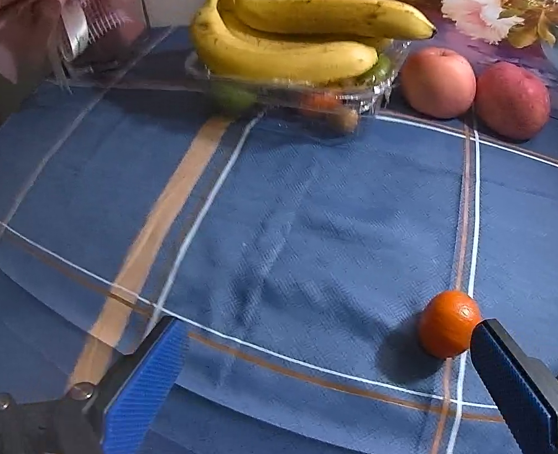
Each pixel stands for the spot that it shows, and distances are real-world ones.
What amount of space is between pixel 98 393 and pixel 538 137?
382mm

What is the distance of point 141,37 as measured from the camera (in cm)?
43.8

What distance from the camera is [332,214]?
9.37 inches

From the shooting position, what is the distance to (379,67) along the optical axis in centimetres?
24.4

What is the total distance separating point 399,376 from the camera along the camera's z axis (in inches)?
6.89

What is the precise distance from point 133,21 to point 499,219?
0.525m

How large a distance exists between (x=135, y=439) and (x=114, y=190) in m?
0.247

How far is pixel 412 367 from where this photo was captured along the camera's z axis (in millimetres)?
176

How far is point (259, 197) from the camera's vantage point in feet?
0.830

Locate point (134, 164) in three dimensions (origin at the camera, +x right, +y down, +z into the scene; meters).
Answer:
(-0.135, -0.056, 0.290)

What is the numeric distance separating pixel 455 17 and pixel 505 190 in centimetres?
18.2

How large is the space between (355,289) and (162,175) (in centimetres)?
18.4

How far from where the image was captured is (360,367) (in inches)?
7.13

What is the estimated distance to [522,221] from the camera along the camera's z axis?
0.213 meters

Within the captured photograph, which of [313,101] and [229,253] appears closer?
[229,253]

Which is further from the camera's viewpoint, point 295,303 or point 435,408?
point 295,303

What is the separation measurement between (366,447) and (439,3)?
1.221ft

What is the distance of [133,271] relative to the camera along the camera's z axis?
232mm

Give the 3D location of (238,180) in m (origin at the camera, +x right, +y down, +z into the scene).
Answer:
(-0.033, -0.036, 0.265)

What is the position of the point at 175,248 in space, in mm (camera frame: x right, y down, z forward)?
(-76, 16, 238)

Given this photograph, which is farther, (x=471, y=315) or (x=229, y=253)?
(x=229, y=253)

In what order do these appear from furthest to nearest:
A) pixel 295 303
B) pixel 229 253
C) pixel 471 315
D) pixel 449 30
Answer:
pixel 449 30 > pixel 229 253 > pixel 295 303 > pixel 471 315

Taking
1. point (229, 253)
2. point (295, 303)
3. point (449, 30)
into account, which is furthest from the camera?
point (449, 30)
